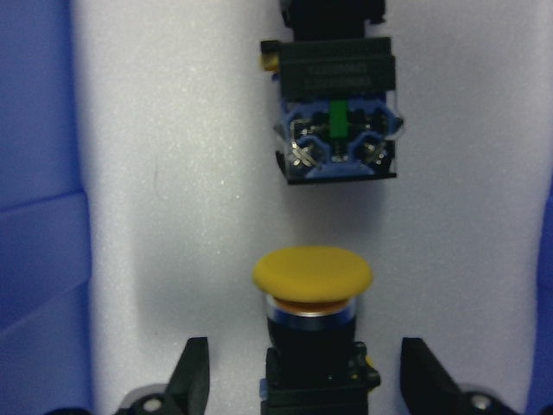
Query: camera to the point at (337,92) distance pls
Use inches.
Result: 4.4 inches
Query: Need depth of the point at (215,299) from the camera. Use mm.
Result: 154 millimetres
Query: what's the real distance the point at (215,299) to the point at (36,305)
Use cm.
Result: 5.9 centimetres
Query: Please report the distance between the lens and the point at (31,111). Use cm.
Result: 11.8 centimetres
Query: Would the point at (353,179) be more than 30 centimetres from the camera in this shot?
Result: no
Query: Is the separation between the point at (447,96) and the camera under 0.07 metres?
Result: no
